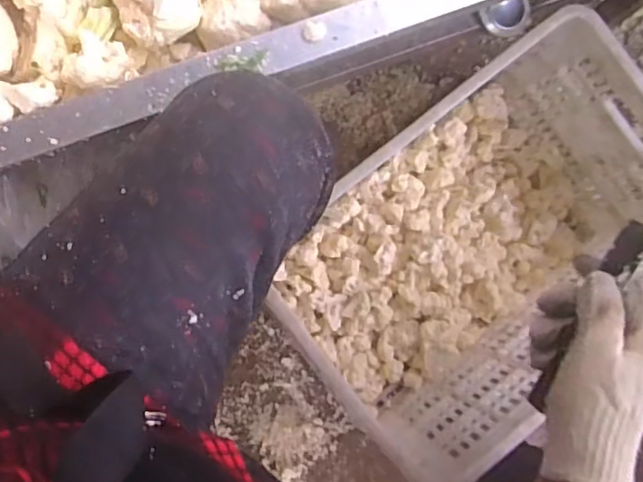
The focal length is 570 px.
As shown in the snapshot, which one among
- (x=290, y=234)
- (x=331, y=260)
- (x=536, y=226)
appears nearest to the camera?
(x=290, y=234)

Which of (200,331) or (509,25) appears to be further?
(509,25)

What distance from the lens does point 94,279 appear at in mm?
356

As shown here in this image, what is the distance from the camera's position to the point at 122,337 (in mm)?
362

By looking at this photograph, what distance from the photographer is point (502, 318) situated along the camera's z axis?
0.886 metres

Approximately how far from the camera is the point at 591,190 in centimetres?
92.3

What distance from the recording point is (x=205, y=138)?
0.354 meters

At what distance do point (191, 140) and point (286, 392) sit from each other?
1.951ft

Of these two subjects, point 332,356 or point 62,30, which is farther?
point 332,356

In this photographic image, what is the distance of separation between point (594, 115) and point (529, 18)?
0.596 ft

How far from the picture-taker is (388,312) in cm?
84.6

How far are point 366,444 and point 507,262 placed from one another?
350mm

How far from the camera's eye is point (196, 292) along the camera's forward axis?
0.378 m

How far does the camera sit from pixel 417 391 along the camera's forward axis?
0.878 meters

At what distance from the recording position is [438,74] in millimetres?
964

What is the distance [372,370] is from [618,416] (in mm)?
622

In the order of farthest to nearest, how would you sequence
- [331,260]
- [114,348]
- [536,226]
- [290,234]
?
[536,226], [331,260], [290,234], [114,348]

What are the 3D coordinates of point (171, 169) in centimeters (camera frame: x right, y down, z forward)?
(-9.9, -4.6, 35.6)

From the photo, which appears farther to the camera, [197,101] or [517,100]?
[517,100]

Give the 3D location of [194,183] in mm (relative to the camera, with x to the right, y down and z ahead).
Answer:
(-84, -37, 356)

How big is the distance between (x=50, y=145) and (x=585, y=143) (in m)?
0.741

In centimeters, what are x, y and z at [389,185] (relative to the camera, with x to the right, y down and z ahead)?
(9.0, -8.1, 82.9)

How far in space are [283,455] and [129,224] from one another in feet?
2.021
